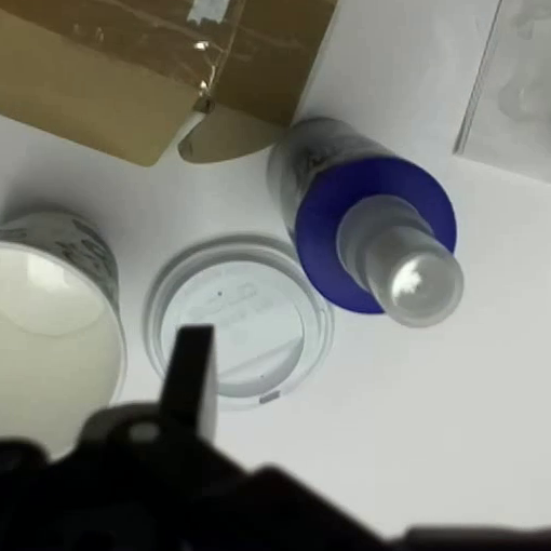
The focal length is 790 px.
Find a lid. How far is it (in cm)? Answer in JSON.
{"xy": [234, 287], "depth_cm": 37.6}
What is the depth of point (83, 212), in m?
0.369
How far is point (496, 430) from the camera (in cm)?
42.3
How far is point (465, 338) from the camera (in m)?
0.408
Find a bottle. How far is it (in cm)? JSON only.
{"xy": [364, 204], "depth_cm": 23.8}
